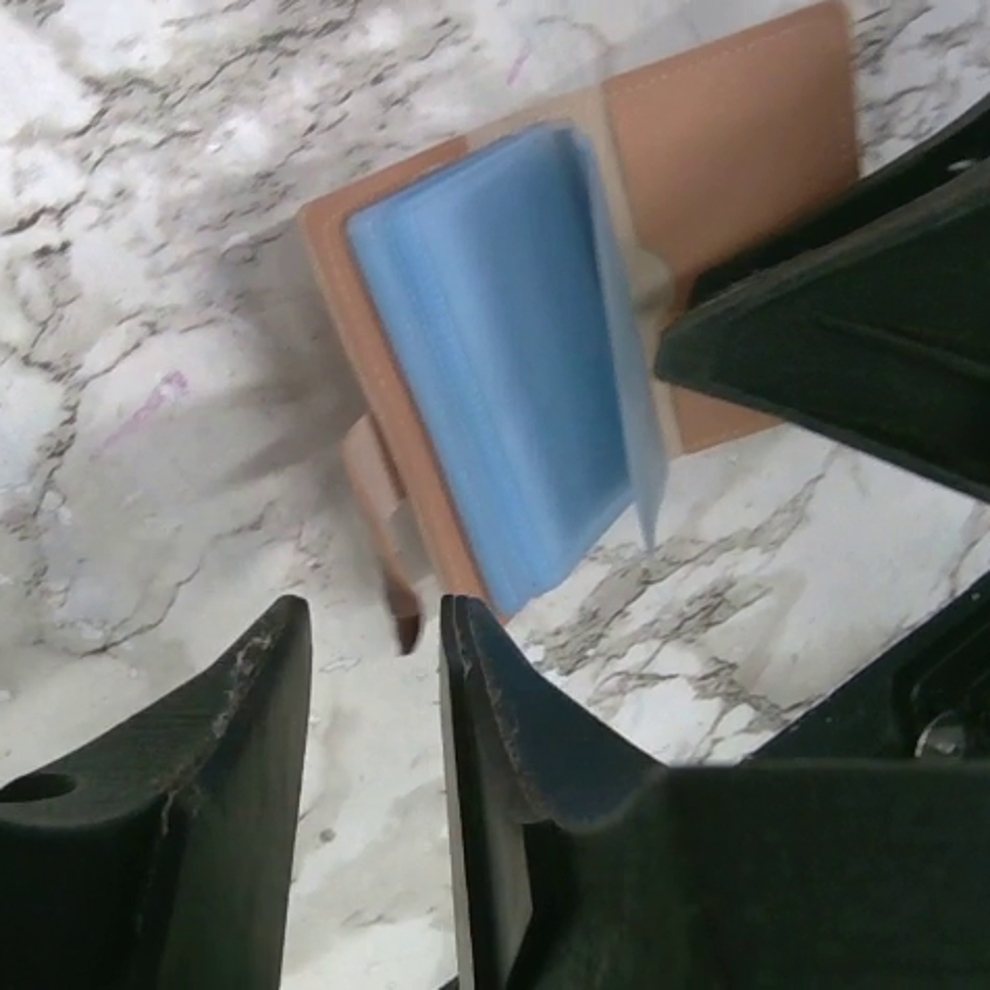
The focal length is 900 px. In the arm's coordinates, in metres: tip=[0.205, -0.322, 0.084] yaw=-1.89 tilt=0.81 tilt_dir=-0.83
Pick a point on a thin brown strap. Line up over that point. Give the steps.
Thin brown strap: pixel (375, 481)
Where the gripper would land: (254, 534)
Offset right in the picture ≈ 0.019 m
Offset up in the picture ≈ 0.015 m
Picture right, in the arm's axes = (cos(yaw), sin(yaw)) = (cos(-1.89), sin(-1.89)) = (-0.314, -0.949)
Picture up, in the arm's axes = (-sin(yaw), cos(yaw)) = (0.949, -0.314)
Move = offset right × picture right + offset up × picture up = 0.019 × (-0.314, -0.949) + 0.015 × (0.949, -0.314) = (0.008, -0.023) m
Target = tip + move = (0.205, -0.322) + (0.008, -0.023) = (0.213, -0.345) m
Distance to move = √(0.008² + (-0.023)²) = 0.024 m
Lined up before moving (within 0.02 m)? 0.024 ≥ 0.02, so no
